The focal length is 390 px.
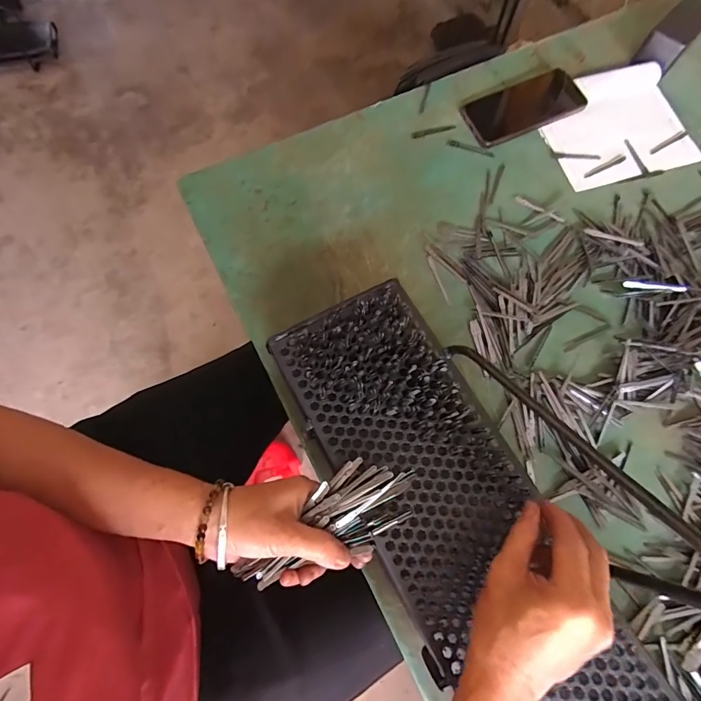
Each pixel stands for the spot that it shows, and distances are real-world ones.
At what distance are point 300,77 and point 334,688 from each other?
169.3 cm

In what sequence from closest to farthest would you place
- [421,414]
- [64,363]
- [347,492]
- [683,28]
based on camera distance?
1. [347,492]
2. [421,414]
3. [683,28]
4. [64,363]

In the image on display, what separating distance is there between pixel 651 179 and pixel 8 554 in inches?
29.49

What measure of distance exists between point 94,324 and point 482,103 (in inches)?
43.69

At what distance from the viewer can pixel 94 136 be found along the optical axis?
4.442 ft

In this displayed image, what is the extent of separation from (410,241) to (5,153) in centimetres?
157.5

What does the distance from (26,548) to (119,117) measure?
155.3cm

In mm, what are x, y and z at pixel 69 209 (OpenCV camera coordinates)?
(-896, -448, 1256)

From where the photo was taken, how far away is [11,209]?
1.25 m

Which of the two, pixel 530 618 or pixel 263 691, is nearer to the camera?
pixel 530 618

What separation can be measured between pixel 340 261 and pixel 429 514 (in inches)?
11.86

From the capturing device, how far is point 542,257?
484mm

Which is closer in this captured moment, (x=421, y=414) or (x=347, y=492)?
(x=347, y=492)

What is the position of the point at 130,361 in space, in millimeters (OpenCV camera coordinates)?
(-598, 29, 1072)

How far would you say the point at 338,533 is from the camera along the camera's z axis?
31.0cm

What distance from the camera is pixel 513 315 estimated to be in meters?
0.45

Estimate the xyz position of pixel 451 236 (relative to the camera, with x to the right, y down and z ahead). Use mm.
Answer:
(126, -142, 491)

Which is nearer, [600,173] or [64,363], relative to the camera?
[600,173]

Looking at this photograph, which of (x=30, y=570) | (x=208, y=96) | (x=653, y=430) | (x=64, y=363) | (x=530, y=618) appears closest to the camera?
(x=30, y=570)

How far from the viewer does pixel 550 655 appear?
0.775 feet

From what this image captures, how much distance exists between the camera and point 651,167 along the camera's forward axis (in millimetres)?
536

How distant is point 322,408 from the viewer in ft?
1.15
